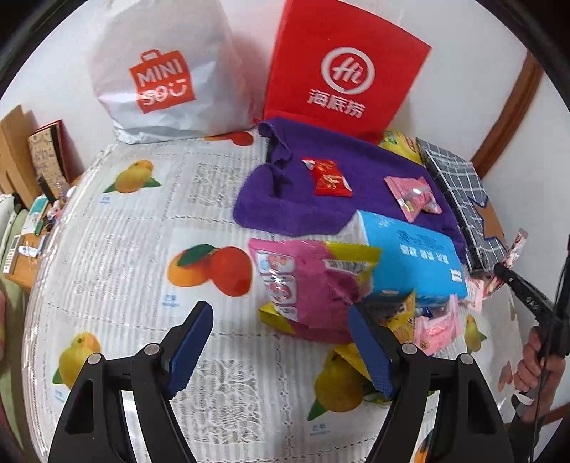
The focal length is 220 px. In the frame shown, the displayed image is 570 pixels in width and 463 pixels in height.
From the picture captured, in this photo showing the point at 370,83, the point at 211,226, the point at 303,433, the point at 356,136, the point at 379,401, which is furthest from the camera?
the point at 356,136

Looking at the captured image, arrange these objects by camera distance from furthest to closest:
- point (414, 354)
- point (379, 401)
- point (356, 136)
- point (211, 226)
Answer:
1. point (356, 136)
2. point (211, 226)
3. point (379, 401)
4. point (414, 354)

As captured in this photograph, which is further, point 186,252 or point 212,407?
point 186,252

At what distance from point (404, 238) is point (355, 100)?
0.25m

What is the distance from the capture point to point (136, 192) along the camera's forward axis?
0.23 m

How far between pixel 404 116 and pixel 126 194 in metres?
0.60

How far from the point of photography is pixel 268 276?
161 mm

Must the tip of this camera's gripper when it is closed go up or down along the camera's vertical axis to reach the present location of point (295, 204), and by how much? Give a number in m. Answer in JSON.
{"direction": "up", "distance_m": 0.078}

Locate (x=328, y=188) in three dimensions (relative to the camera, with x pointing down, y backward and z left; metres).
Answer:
(-0.078, -0.279, -0.064)

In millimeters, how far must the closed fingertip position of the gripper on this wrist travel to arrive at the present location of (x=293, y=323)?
55

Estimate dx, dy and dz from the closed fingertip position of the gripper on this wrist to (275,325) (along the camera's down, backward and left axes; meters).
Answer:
(0.032, -0.049, 0.004)

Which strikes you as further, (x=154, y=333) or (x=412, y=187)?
(x=412, y=187)

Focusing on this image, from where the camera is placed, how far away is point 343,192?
28.6 cm

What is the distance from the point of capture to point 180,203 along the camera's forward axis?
0.23 m

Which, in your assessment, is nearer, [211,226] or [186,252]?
[186,252]

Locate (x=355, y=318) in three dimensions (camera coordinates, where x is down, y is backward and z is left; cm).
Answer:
(3.6, -10.4, -3.8)

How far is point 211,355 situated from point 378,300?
0.15 m

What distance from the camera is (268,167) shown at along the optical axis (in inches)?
9.29

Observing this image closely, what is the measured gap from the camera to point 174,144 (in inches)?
11.44

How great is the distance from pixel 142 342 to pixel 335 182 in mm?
289

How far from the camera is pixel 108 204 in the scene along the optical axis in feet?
0.69

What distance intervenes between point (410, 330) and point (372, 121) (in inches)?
13.59

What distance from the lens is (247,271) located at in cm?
20.9

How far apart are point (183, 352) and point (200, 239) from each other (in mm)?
157

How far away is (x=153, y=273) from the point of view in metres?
0.18

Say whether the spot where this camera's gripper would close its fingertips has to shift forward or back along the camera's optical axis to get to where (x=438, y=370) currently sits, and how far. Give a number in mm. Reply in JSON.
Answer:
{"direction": "back", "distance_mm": 72}

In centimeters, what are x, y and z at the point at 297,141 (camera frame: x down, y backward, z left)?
(-18.0, -34.2, -2.8)
